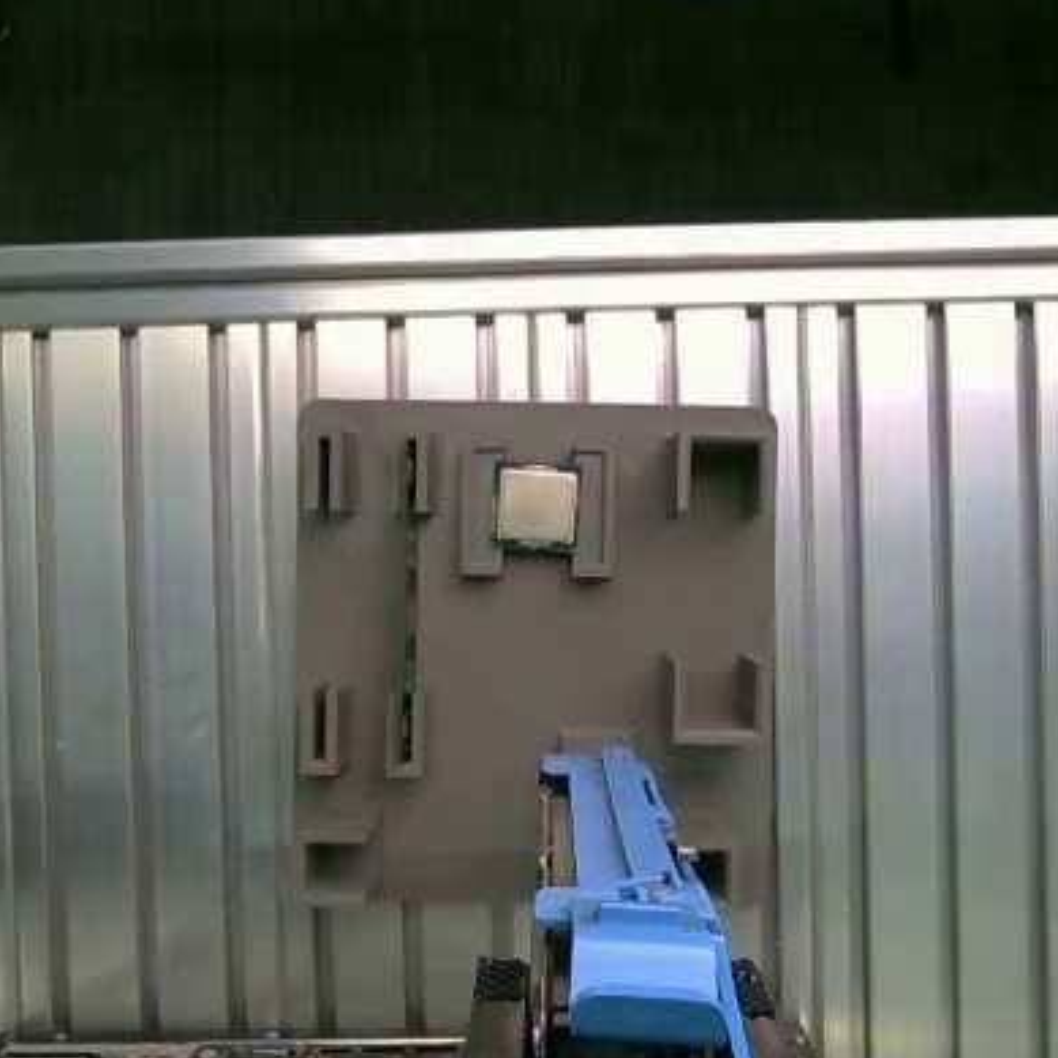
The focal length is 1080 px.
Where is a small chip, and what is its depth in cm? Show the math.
Location: (537, 493)
Endpoints: (537, 466), (537, 548)
Apparent span = 548 - 466 = 82 px
Physical span ≈ 3.4 cm
Depth = focal length * physical span / apparent span = 1080 * 3.4 / 82 = 44.8 cm
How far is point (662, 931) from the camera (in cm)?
13.3
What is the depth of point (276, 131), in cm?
130.0
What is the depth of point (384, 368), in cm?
47.5
